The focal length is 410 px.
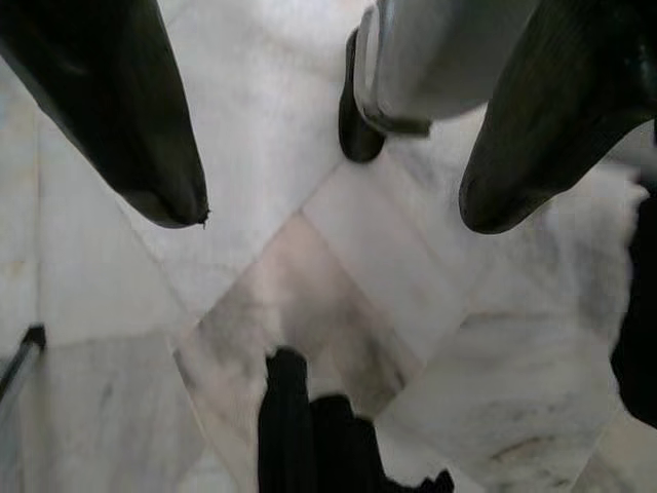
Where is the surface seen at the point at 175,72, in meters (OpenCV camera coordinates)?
(-0.029, -0.034, 0.076)

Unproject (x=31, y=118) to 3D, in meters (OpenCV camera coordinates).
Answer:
(-0.419, -0.189, 0.572)

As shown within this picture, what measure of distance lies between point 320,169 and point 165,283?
0.918ft

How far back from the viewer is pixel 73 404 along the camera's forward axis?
0.593 m

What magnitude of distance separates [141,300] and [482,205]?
0.593 meters

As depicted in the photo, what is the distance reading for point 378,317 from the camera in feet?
2.010

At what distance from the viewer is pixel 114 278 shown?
23.15 inches

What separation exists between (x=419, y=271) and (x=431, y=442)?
10.39 inches

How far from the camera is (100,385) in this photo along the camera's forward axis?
594 millimetres

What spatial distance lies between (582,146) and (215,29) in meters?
0.636

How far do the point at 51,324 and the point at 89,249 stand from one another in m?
0.122

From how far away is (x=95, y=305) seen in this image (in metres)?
0.588

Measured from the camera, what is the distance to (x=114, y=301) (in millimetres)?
589

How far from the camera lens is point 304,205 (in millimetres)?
599

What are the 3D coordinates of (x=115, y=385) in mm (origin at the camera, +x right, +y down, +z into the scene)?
(-312, 195, 595)

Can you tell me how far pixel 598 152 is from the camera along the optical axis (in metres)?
0.066

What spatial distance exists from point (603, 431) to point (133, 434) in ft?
2.388

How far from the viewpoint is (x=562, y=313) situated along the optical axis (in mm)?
627
